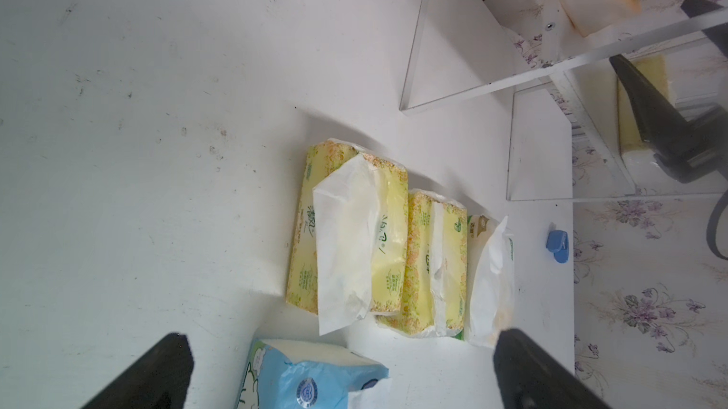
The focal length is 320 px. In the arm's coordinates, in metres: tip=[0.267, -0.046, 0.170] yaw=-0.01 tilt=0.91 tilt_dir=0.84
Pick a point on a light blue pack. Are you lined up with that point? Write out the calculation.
Light blue pack: at (301, 396)
Where the gripper would land if lowered straight down: (190, 276)
Gap right in the picture ≈ 0.055 m
Gap up in the picture ≈ -0.067 m
Picture right, in the arm's axes = (cos(yaw), sin(yaw)) = (cos(-0.01), sin(-0.01)) = (1.000, -0.010)
Picture up, in the arm's axes = (-sin(yaw), cos(yaw)) = (0.010, 1.000)
Move = gap right × picture right + gap up × picture up = 0.055 × (1.000, -0.010) + (-0.067) × (0.010, 1.000) = (0.054, -0.068) m
Goal = tip + move = (0.267, -0.046) + (0.054, -0.068) = (0.321, -0.114) m
Length of the move = √(0.054² + (-0.068)²) = 0.087 m
Lined up (within 0.02 m)? 0.087 ≥ 0.02, so no
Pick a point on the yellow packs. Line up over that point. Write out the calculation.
Yellow packs: at (393, 239)
Where the gripper would land if lowered straight down: (190, 276)
Gap right in the picture ≈ 0.152 m
Gap up in the picture ≈ 0.020 m
Picture right, in the arm's axes = (cos(yaw), sin(yaw)) = (cos(-0.01), sin(-0.01)) = (1.000, -0.010)
Picture up, in the arm's axes = (-sin(yaw), cos(yaw)) = (0.010, 1.000)
Move = gap right × picture right + gap up × picture up = 0.152 × (1.000, -0.010) + 0.020 × (0.010, 1.000) = (0.152, 0.018) m
Goal = tip + move = (0.267, -0.046) + (0.152, 0.018) = (0.419, -0.028) m
Length of the move = √(0.152² + 0.018²) = 0.153 m
Lined up already (within 0.02 m)? 0.153 ≥ 0.02, so no
